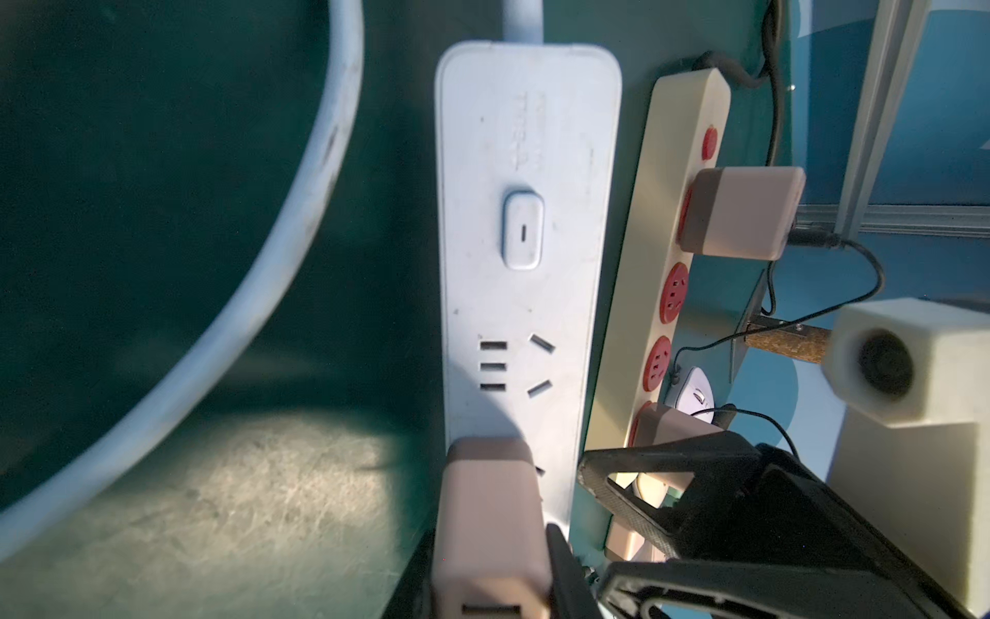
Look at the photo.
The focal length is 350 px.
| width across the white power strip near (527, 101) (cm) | 4.0 |
